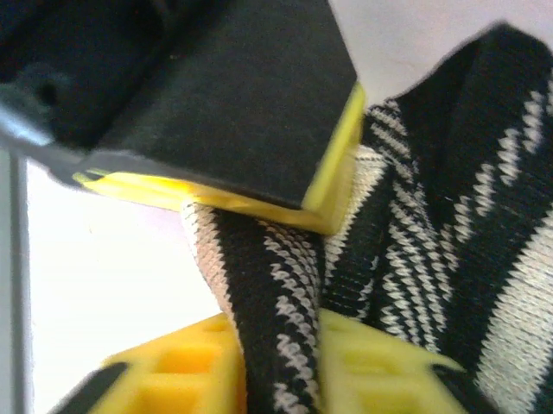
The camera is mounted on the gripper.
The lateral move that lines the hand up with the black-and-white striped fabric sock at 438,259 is 40 millimeters right.
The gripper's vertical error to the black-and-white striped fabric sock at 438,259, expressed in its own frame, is 22 millimeters up.
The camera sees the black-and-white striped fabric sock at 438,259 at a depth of 86 millimeters.
